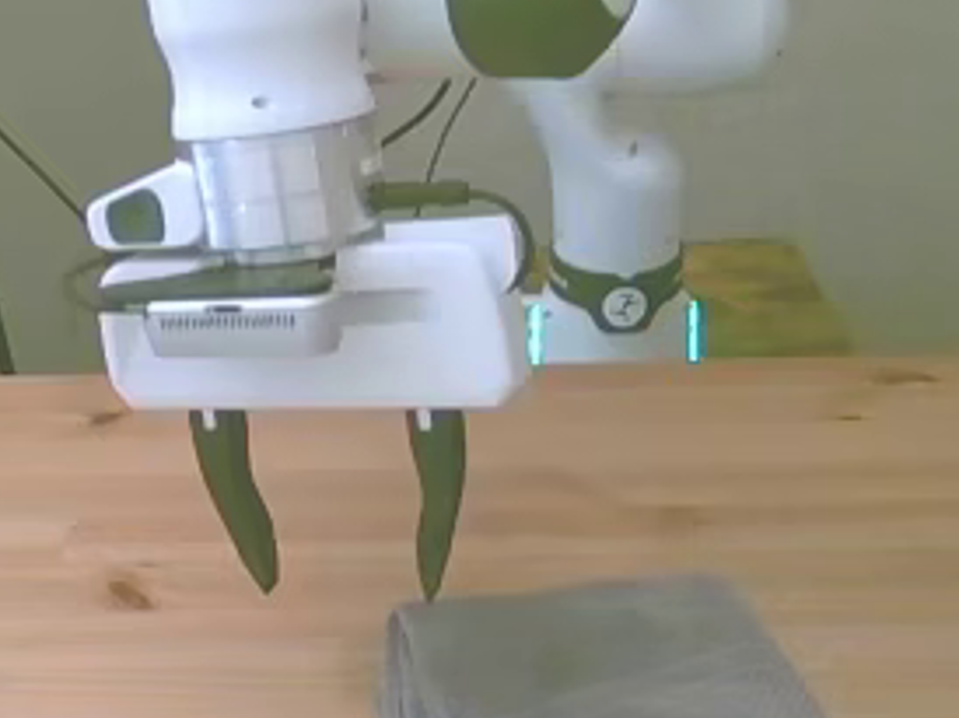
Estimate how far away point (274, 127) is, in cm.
55.4
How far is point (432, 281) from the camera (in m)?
0.580
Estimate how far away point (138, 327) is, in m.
0.639
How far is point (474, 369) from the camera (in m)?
0.588
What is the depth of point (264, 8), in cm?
53.7
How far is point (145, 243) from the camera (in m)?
0.602
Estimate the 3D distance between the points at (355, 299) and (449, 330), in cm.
4.5
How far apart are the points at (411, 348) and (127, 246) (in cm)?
13.3
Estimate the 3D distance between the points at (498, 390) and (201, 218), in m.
0.145
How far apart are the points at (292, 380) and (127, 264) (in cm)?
9.0
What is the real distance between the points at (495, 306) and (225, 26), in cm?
15.5
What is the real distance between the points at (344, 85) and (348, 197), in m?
0.045
